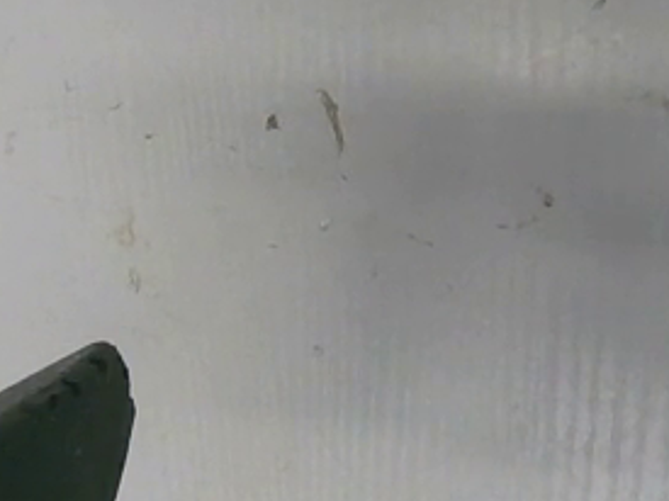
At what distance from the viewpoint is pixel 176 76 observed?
0.25 m

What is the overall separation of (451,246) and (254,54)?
69mm

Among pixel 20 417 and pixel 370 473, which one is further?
pixel 370 473

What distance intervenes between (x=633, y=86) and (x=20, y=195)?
0.17 m

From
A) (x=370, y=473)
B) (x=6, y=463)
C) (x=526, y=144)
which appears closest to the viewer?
(x=6, y=463)

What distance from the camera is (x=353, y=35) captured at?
0.23 m

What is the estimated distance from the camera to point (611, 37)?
0.21 meters

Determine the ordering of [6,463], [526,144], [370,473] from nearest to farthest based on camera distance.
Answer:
[6,463] → [526,144] → [370,473]

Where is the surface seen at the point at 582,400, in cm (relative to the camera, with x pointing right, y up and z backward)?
(6.2, -3.7, -23.0)

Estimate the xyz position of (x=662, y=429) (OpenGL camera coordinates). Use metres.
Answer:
(0.080, -0.044, -0.225)

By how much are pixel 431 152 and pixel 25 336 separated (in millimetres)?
131

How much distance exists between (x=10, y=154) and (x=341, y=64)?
0.325 ft

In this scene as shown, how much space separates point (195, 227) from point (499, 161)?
8.3 centimetres

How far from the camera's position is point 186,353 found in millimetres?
264

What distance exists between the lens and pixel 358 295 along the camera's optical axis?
0.24m

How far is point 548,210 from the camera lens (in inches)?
8.85

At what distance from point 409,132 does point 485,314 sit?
49mm

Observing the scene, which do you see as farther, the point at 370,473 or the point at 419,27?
the point at 370,473

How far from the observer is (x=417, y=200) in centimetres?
23.5

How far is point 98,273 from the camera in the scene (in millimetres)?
267

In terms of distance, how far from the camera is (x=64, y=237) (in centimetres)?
26.9

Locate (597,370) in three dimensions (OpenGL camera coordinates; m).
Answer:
(0.065, -0.030, -0.228)
